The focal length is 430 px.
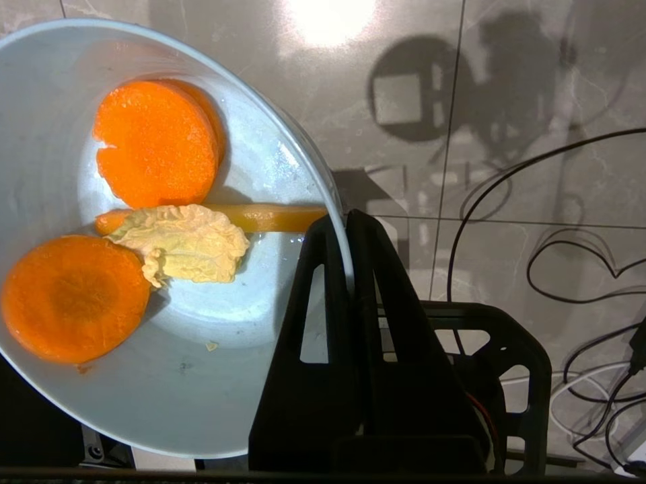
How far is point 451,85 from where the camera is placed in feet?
2.109

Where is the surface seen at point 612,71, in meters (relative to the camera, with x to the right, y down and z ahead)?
(0.396, -0.234, 0.605)

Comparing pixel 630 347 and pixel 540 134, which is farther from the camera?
pixel 630 347

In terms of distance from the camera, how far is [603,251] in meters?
0.729

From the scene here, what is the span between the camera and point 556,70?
0.615 metres

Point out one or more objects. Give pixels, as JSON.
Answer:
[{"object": "dish", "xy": [44, 167]}]

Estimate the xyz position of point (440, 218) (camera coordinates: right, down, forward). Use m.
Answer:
(0.198, -0.039, 0.743)

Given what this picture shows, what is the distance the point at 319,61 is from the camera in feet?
2.141

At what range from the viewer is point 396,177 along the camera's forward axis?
0.720 meters

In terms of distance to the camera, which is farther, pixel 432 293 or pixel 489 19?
pixel 432 293

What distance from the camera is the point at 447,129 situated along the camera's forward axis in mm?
671

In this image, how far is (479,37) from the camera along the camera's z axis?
61.0 centimetres

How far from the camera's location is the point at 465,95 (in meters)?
0.646

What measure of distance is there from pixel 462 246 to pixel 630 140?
0.285 metres

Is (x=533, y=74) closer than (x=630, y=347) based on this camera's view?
Yes

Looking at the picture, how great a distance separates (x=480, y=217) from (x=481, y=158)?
0.332 ft

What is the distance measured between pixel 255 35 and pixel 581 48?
45.9 cm

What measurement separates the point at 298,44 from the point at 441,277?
1.521ft
